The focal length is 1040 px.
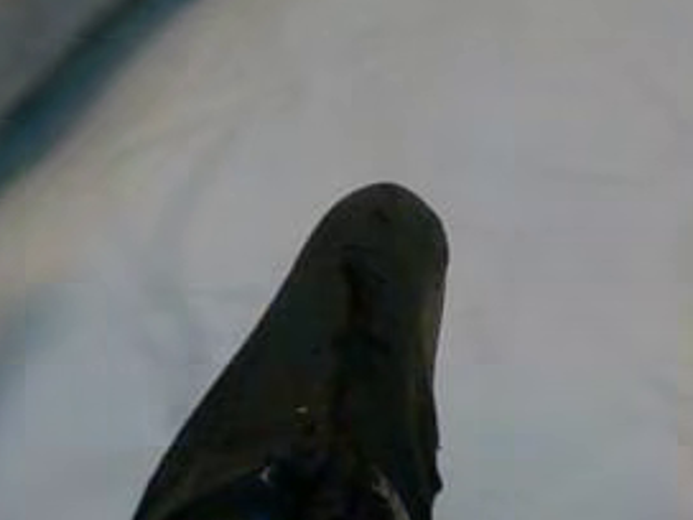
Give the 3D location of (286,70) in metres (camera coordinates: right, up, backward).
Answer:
(-0.026, 0.083, -0.460)

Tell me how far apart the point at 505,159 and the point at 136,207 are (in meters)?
0.140

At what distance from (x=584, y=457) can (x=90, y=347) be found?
166 mm

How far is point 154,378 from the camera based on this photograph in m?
0.348

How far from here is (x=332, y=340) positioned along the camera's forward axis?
0.075m

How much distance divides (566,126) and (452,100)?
51 mm

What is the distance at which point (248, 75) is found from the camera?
0.461 metres

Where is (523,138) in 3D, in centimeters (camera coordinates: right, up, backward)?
(6.9, 4.7, -40.1)

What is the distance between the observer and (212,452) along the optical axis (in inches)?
2.76

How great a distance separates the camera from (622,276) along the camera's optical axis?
34.0 centimetres

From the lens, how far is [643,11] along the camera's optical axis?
17.94 inches

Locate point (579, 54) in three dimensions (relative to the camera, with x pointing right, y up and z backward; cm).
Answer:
(10.0, 8.8, -43.7)

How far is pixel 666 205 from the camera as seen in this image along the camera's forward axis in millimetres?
360

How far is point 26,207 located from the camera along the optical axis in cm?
41.7

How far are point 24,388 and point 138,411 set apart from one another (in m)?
0.041

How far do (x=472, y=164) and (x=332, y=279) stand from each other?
0.315 meters

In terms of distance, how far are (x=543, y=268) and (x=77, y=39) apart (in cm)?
24.2

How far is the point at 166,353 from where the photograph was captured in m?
0.354
